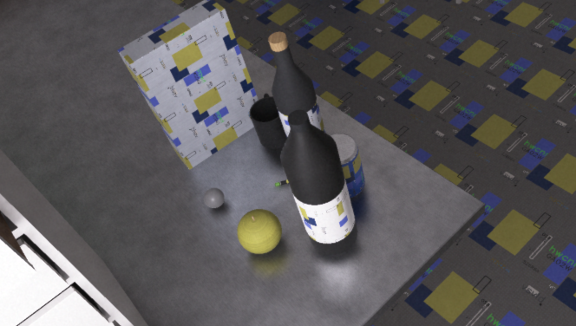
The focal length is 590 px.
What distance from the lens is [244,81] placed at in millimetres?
1194

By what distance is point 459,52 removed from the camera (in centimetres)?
261.4

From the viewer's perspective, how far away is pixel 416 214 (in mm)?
1056

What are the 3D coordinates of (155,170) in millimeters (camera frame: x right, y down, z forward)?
(-280, 15, 1269)

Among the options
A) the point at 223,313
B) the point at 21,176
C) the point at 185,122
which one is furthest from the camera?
the point at 185,122

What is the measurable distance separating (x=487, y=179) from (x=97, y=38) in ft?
4.678

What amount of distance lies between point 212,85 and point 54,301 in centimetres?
55.5

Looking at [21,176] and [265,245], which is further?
[265,245]

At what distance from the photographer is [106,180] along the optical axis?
1282mm

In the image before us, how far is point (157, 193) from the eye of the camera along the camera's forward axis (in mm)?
1226

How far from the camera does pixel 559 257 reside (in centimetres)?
191.4

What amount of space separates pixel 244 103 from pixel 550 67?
1.726 meters

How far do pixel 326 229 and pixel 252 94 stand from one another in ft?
1.243

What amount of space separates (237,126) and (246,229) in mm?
295

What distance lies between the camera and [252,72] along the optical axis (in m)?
1.400

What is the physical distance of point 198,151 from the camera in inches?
48.46

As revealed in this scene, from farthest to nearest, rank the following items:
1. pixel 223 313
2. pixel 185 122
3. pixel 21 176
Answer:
pixel 185 122 → pixel 223 313 → pixel 21 176

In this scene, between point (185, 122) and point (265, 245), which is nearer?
point (265, 245)

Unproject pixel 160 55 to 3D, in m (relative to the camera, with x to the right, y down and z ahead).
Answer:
(-0.223, -0.190, 1.048)

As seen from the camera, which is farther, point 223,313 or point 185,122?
point 185,122

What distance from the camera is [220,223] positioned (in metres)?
1.143

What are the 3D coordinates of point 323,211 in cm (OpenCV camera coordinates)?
(5.6, 7.6, 93.9)

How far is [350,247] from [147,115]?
0.612m
